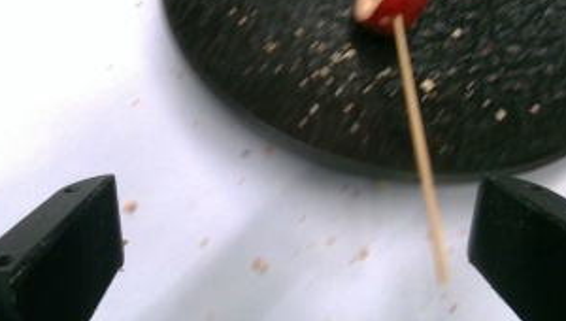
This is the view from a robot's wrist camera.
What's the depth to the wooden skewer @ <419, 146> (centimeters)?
Approximately 14.9 cm
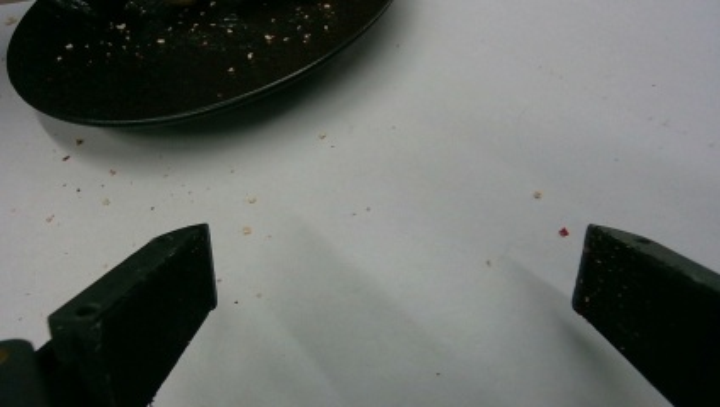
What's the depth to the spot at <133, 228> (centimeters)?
Approximately 14.1 cm
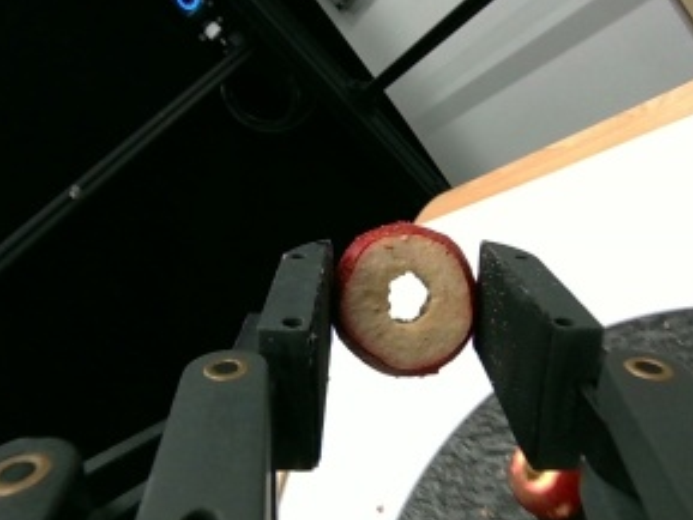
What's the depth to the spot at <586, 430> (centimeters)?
Approximately 7.1 cm
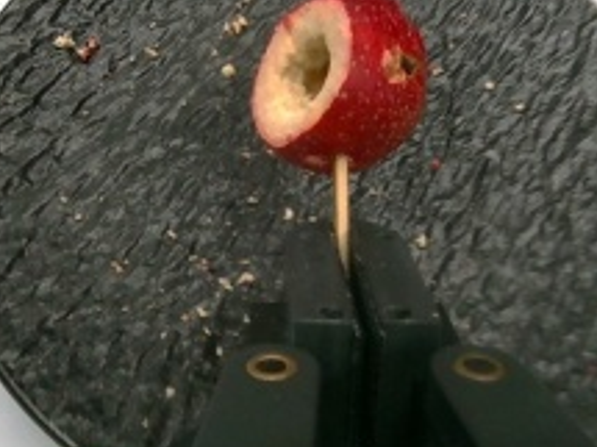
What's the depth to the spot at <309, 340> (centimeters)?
Approximately 7.8 cm
